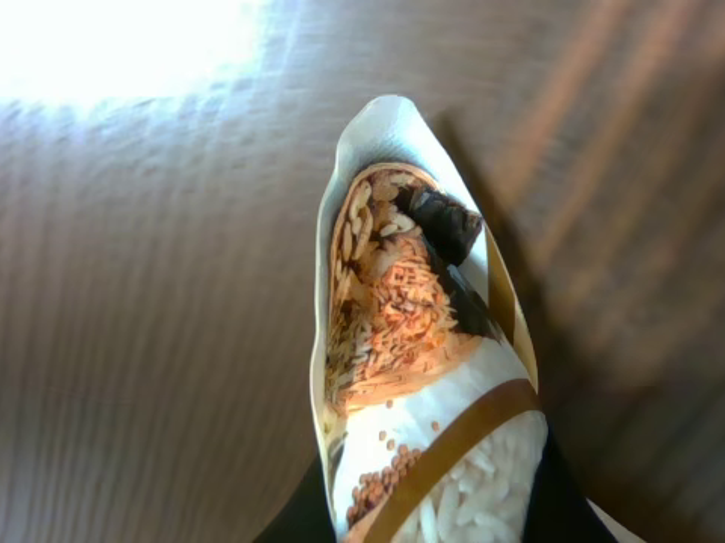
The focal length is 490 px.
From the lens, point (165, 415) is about 117 millimetres away.
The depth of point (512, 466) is 65 millimetres.
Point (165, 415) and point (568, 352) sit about 91 millimetres from each other.
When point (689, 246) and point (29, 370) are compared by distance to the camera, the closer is point (689, 246).
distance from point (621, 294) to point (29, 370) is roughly 130 millimetres
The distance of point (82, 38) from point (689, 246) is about 113 millimetres.
